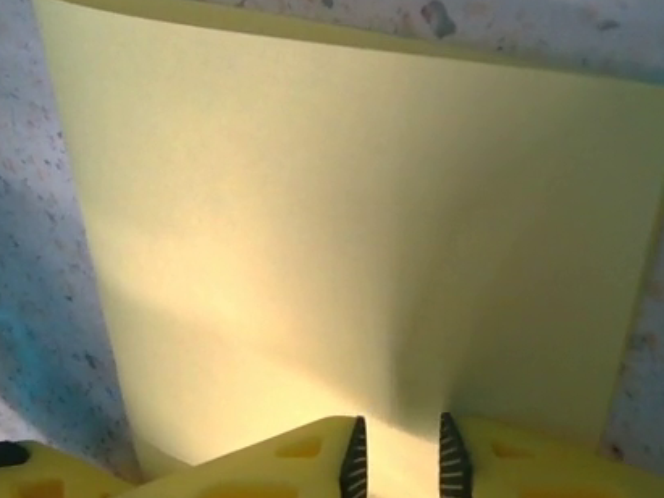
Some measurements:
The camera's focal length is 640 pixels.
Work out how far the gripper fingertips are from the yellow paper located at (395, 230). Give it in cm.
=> 3.3 centimeters
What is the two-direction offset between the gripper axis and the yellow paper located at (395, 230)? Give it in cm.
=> 0.1 centimeters to the left and 3.3 centimeters up
